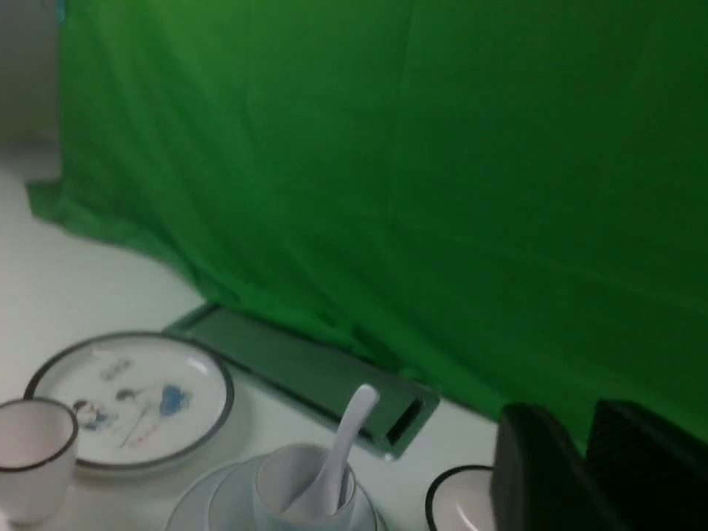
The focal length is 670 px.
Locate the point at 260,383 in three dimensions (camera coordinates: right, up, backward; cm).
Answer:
(-9.8, -12.3, -69.3)

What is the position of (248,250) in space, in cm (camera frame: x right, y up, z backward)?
(-12.9, 1.8, -81.0)

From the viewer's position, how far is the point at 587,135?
572 millimetres

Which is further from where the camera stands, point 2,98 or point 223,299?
point 2,98

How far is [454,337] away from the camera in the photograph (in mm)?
694

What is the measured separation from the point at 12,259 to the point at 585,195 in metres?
0.680

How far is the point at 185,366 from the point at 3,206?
465 millimetres

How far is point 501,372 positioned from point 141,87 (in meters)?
0.553

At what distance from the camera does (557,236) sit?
0.610 meters

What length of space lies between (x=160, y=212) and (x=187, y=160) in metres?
0.085

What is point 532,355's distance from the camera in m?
0.656

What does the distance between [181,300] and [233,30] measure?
12.55 inches

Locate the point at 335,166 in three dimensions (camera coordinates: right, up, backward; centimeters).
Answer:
(-2.0, 10.6, -71.6)

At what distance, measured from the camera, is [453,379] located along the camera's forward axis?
703mm

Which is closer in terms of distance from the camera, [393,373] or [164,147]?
[393,373]

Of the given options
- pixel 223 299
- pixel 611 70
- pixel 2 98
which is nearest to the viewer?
pixel 611 70

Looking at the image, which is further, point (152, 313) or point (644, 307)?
point (152, 313)

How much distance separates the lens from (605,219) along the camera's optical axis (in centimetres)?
58.5

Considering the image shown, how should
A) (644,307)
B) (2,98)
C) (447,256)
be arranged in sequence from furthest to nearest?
(2,98)
(447,256)
(644,307)

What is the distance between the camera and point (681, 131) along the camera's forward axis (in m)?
0.536

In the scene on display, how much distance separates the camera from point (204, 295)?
2.700 ft

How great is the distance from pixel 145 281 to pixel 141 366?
0.182 m

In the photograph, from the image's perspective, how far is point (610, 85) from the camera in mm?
551
